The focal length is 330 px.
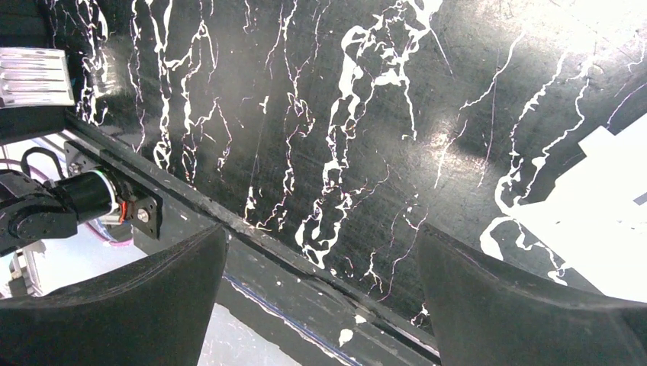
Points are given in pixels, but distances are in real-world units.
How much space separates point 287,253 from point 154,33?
259 mm

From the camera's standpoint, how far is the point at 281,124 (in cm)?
29.2

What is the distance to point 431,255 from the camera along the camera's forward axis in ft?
0.41

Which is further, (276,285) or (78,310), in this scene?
(276,285)

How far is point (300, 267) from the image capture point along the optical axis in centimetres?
34.5

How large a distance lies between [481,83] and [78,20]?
1.427ft

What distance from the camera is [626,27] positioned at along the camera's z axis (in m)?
0.17

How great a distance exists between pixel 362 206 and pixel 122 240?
1.360 feet

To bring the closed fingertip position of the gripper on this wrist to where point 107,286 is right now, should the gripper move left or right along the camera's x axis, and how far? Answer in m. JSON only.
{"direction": "left", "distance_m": 0.049}

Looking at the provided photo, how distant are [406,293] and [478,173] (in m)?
0.13

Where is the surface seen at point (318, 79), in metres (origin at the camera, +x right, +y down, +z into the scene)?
(-0.004, -0.084, 0.261)

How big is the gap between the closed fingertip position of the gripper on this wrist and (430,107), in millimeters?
132

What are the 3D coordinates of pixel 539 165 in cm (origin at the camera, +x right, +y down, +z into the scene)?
(13.7, -1.4, 20.9)

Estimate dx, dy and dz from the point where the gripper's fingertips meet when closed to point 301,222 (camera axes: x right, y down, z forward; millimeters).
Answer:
(-20, 16, 171)

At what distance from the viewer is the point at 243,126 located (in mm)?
314

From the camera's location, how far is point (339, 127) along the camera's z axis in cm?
26.7

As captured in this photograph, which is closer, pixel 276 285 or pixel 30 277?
pixel 276 285

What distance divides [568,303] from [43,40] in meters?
0.56

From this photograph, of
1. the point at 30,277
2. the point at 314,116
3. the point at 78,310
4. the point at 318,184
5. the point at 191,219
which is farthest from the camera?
the point at 30,277

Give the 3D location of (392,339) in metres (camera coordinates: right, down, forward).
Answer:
(0.066, 0.149, 0.320)

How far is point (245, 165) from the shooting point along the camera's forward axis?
0.33m

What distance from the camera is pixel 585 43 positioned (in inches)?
7.04

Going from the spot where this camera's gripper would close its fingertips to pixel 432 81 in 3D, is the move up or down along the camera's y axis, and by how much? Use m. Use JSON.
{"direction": "up", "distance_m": 0.090}

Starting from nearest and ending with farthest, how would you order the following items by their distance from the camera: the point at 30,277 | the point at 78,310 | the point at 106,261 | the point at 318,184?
the point at 78,310
the point at 318,184
the point at 106,261
the point at 30,277

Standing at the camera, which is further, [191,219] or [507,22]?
[191,219]

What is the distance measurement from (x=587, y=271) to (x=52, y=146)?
2.232ft

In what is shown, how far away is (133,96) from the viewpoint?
0.38 meters
